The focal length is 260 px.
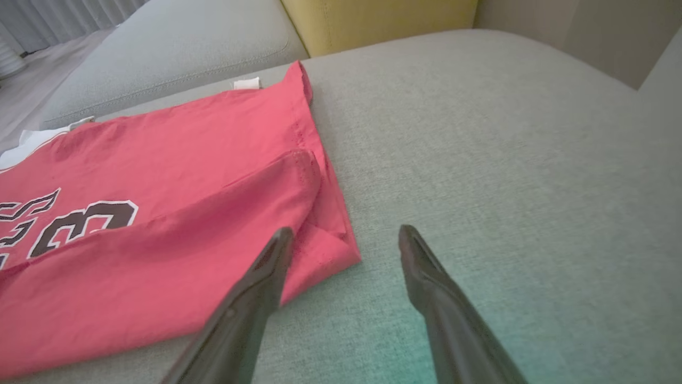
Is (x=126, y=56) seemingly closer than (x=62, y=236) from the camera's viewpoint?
No

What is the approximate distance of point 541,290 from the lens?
0.425 feet

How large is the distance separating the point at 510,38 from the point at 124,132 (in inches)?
18.45

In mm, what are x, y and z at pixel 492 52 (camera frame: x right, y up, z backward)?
(173, 185, -294)

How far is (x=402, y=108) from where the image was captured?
0.228m

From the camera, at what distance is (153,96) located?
47.7 cm

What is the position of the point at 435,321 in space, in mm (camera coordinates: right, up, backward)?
(27, -31, -75)

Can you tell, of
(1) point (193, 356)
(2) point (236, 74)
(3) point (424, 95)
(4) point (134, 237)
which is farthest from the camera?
(2) point (236, 74)

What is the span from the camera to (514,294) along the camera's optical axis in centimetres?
13.0

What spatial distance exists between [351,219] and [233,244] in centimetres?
6.9

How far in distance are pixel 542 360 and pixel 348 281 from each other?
0.095 meters

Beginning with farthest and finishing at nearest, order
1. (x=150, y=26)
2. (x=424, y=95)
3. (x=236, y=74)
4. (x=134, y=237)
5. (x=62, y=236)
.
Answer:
(x=150, y=26) > (x=236, y=74) > (x=424, y=95) > (x=62, y=236) > (x=134, y=237)

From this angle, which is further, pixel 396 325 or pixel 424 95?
pixel 424 95

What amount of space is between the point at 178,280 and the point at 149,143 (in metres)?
0.160

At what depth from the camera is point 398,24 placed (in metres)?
0.443

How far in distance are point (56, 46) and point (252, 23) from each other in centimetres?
365.7

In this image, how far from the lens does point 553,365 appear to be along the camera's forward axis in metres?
0.112

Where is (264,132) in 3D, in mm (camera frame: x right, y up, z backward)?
(-63, 67, -215)

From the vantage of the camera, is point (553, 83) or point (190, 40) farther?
point (190, 40)

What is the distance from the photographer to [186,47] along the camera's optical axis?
0.500 meters

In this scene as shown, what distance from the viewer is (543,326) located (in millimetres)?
121

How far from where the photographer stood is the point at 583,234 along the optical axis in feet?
0.472

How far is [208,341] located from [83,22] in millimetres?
4170
